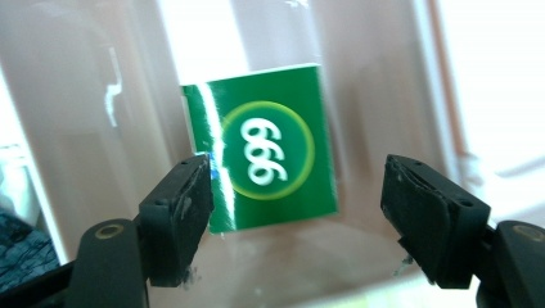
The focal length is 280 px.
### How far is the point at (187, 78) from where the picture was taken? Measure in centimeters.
22.5 cm

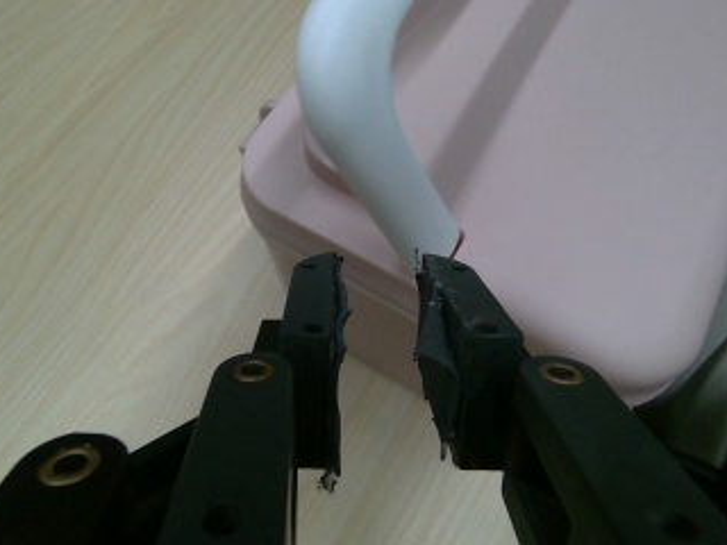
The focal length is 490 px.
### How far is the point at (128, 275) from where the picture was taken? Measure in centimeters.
30.8 cm

